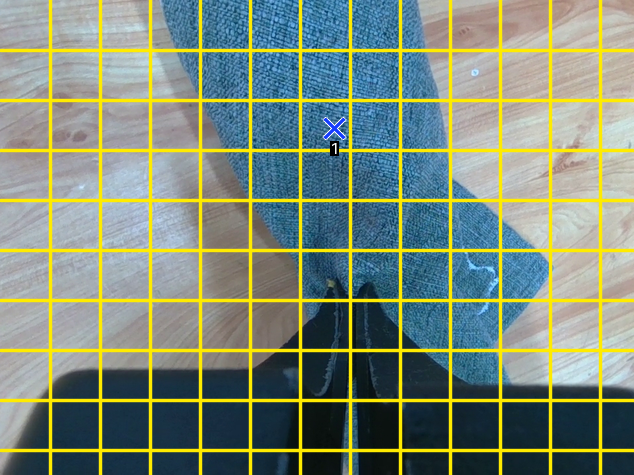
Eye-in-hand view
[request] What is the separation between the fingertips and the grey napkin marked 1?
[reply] Around 61 mm.
